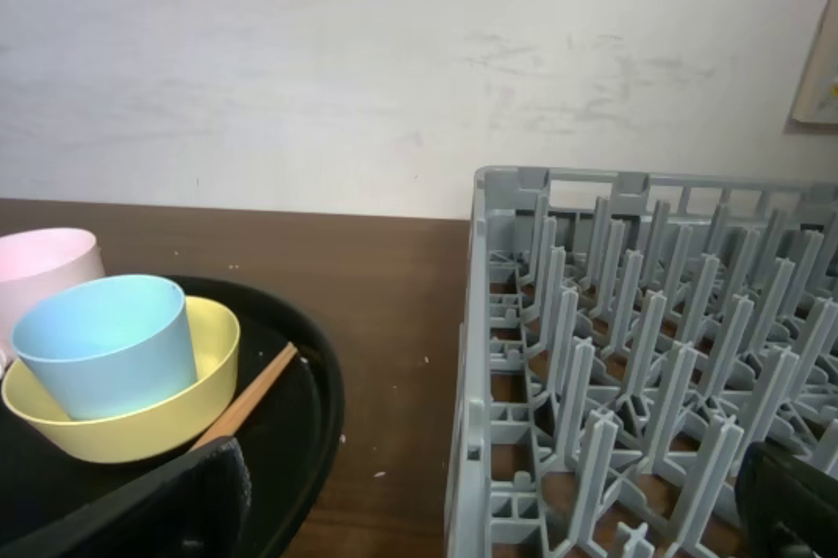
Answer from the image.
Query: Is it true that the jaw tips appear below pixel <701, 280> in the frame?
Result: yes
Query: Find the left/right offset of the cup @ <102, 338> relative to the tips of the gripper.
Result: 224 mm left
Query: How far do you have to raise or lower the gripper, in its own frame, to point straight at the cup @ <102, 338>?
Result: 82 mm down
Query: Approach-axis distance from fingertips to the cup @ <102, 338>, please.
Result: roughly 179 mm
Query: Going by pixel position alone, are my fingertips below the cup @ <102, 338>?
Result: yes
